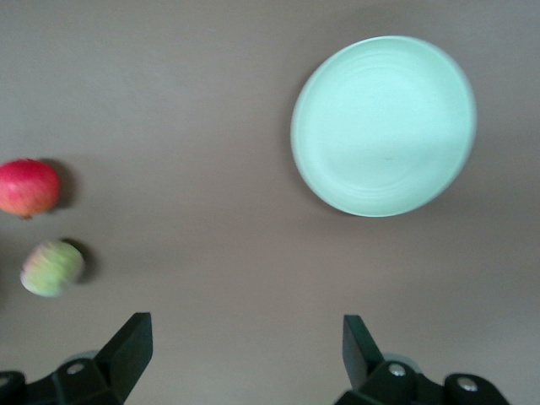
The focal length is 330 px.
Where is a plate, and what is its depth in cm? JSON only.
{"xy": [383, 126], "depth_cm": 43.1}
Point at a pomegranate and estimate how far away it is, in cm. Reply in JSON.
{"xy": [29, 181], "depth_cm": 42.1}
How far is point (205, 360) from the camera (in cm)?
55.6
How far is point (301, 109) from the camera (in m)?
0.42
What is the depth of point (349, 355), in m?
0.14
